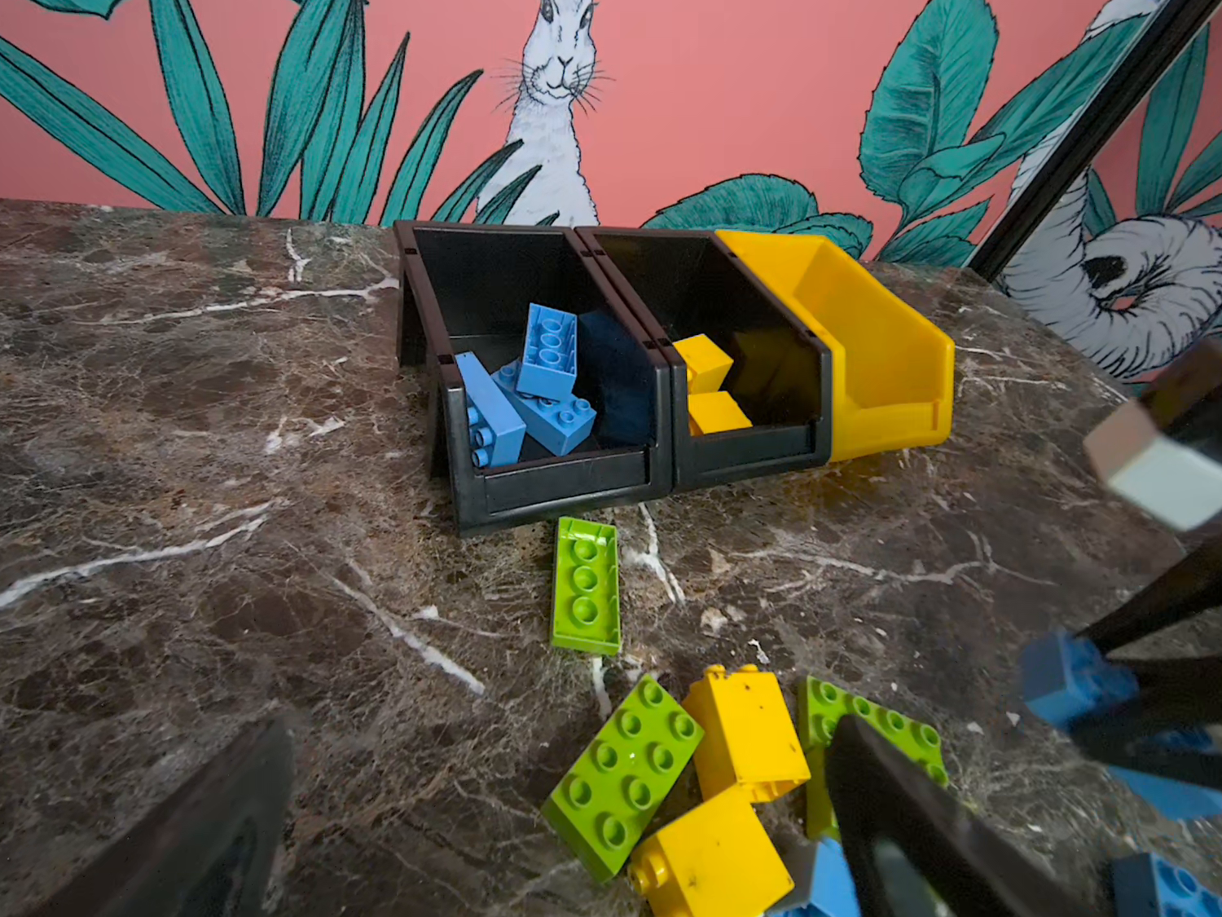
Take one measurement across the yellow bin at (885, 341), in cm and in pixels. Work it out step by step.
True span ≈ 18.6 cm
Edges: (809, 236), (915, 446)
Span in pixels = √((915 − 809)² + (446 − 236)²) = 235 px
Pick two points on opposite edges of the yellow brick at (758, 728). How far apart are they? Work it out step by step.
True span ≈ 3.7 cm
Edges: (700, 743), (791, 721)
Span in pixels = √((791 − 700)² + (743 − 721)²) = 94 px
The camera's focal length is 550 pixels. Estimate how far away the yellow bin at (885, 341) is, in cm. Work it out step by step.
Depth = focal length × true span ÷ span in pixels = 550 × 18.6 ÷ 235 = 43.5 cm
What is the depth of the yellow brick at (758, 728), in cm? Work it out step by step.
Depth = focal length × true span ÷ span in pixels = 550 × 3.7 ÷ 94 = 21.6 cm
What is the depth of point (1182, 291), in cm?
60.7
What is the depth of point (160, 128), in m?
0.420
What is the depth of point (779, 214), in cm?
64.2
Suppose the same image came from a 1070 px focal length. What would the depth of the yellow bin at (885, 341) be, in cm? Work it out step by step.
Depth = focal length × true span ÷ span in pixels = 1070 × 18.6 ÷ 235 = 84.7 cm
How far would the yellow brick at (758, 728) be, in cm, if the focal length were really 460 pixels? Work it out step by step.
Depth = focal length × true span ÷ span in pixels = 460 × 3.7 ÷ 94 = 18.1 cm
